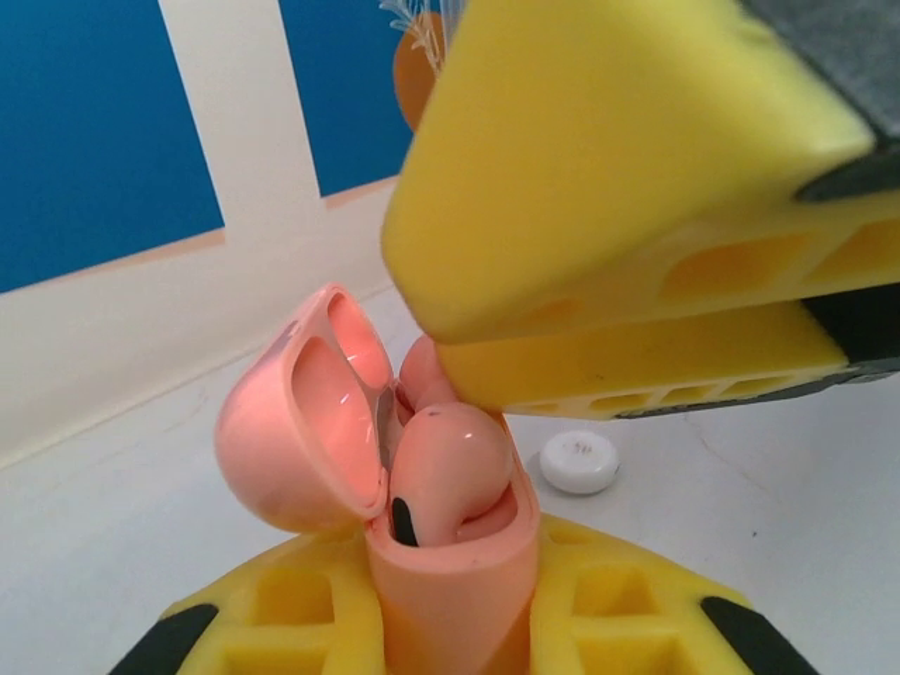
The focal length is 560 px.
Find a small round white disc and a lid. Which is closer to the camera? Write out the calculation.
Small round white disc: pixel (580, 461), depth: about 34.1 cm
Lid: pixel (303, 422), depth: about 5.6 cm
Compare the depths: 5.6 < 34.1
Answer: lid
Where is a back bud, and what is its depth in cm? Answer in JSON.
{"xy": [422, 373], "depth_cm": 8.8}
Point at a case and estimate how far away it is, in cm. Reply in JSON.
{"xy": [457, 584], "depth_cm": 5.7}
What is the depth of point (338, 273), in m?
0.695
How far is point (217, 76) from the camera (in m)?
0.535
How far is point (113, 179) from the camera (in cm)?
48.7
